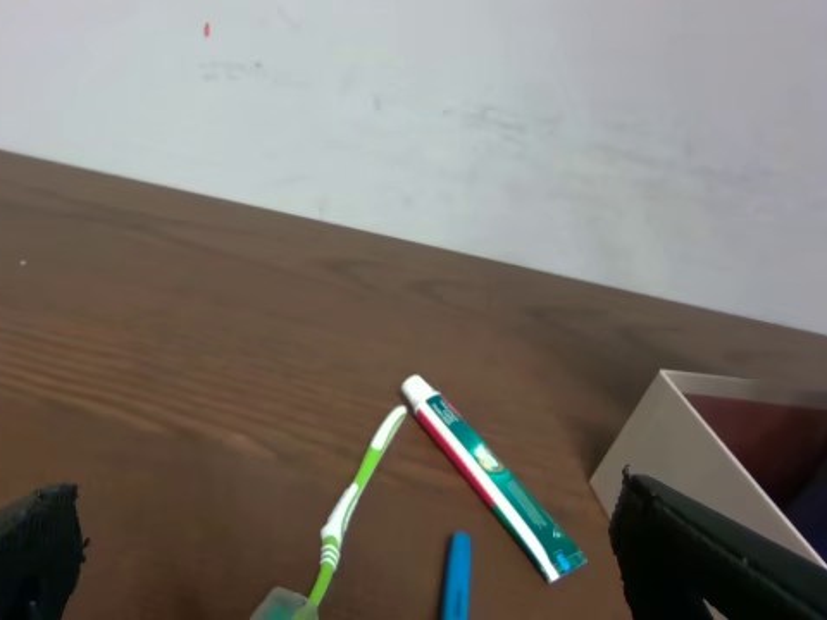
As viewed from the wrist camera, by how much is the toothbrush at column 335, row 531 above or below the gripper's line?
A: 14.8 cm down
B: 14.8 cm up
A
Lining up with the toothpaste tube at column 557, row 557 — what's the left/right and up/down move for the gripper?
A: 11.5 cm left and 17.0 cm down
B: 11.5 cm right and 17.0 cm down
C: 11.5 cm right and 17.0 cm up
D: 11.5 cm left and 17.0 cm up
B
What advance is still needed to bring the fingertips level with the toothpaste tube?
A: 13.3 cm
B: 7.5 cm
A
